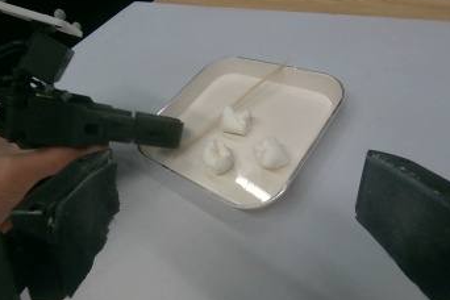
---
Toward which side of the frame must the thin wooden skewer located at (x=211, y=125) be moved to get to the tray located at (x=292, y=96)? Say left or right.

right

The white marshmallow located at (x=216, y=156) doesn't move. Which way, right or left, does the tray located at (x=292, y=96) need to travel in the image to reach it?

left

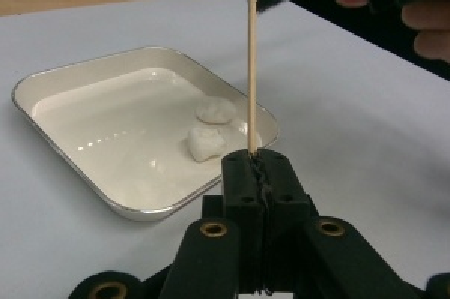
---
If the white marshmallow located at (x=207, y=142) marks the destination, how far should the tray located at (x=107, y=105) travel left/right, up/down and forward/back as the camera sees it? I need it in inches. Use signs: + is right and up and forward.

[3.1, -1.2, -0.9]

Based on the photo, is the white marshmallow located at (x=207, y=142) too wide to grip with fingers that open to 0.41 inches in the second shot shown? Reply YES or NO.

YES

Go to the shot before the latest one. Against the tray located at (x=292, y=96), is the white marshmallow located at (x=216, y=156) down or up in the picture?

down

